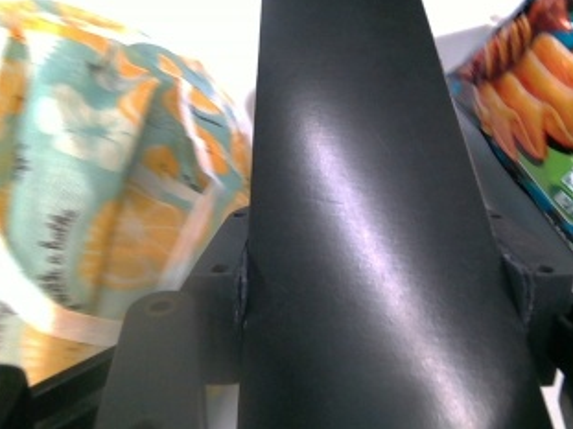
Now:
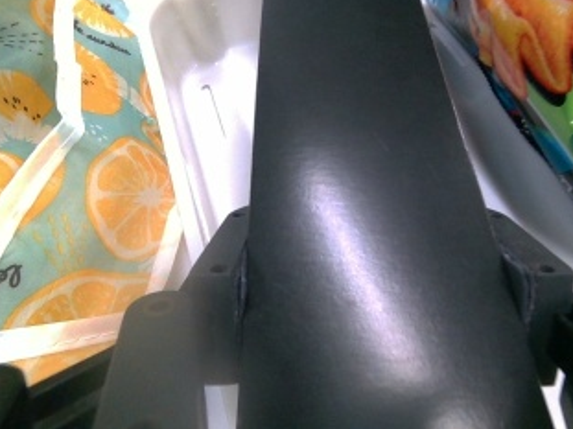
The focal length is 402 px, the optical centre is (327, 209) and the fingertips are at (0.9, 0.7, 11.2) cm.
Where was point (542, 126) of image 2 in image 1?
[529, 178]
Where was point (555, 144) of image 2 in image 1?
[539, 191]
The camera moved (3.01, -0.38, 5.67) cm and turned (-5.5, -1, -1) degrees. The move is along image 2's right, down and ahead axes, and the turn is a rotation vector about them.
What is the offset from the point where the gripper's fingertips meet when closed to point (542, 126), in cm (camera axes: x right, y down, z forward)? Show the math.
In image 1: (529, 178)
Lens distortion: small
With the camera's turn undone = (529, 178) rotated by (5.5, 1, 1) degrees = (541, 142)
Parallax in y = 142 − 126 = 16 px
Pixels from centre = 142 − 209 = -67 px
Depth = (focal length × move down − pixels from centre × move ahead) / parallax = (402 × (-0.38) − (-67) × 5.67) / 16 = (-152.76 − (-379.89)) / 16 = 227.13 / 16 = 14.2 cm
Right of the camera = (x − centre x) × depth / focal length = (542 − 327) × 14.2 / 402 = 7.6 cm
Down from the camera = (y − centre y) × depth / focal length = (126 − 209) × 14.2 / 402 = -2.9 cm
From the fingertips = (right, down, depth) − fingertips = (7.6, -2.9, 14.2) − (0.9, 0.7, 11.2) = (6.7, -3.6, 3.0) cm
Is that point where the fingertips would close? no
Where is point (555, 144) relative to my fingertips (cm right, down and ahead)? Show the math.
In image 1: (539, 191)
Lens distortion: small
With the camera's turn undone = (539, 191) rotated by (5.5, 1, 1) degrees = (551, 156)
Parallax in y = 156 − 144 = 12 px
Pixels from centre = 156 − 209 = -53 px
Depth = (focal length × move down − pixels from centre × move ahead) / parallax = (402 × (-0.38) − (-53) × 5.67) / 12 = (-152.76 − (-300.51)) / 12 = 147.75 / 12 = 12.3 cm
Right of the camera = (x − centre x) × depth / focal length = (555 − 327) × 12.3 / 402 = 7.0 cm
Down from the camera = (y − centre y) × depth / focal length = (144 − 209) × 12.3 / 402 = -2.0 cm
From the fingertips = (right, down, depth) − fingertips = (7.0, -2.0, 12.3) − (0.9, 0.7, 11.2) = (6.1, -2.7, 1.1) cm
Is that point where the fingertips would close? no
